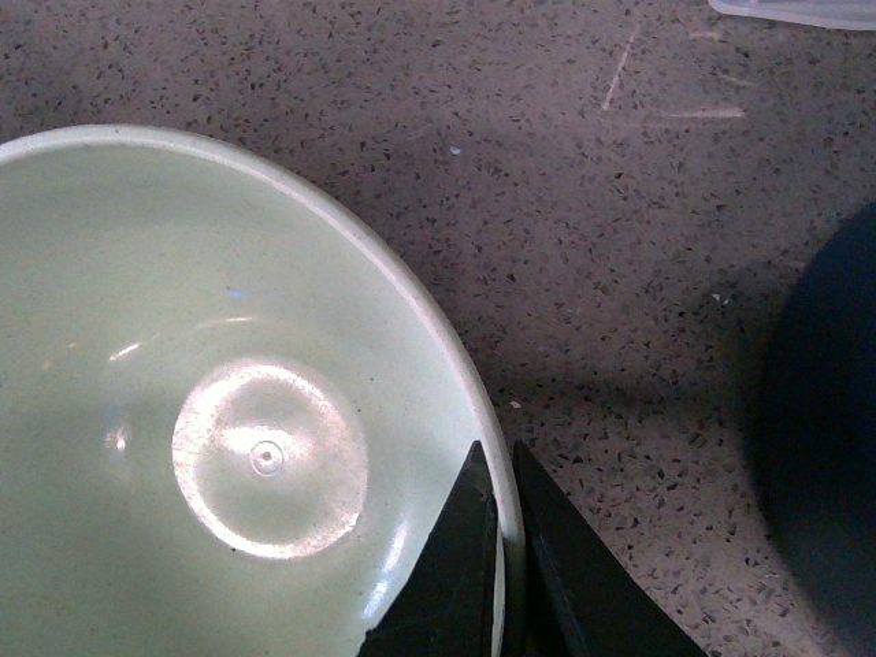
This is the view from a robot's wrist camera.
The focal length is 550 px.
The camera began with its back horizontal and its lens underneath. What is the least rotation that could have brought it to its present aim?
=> Approx. 12 degrees.
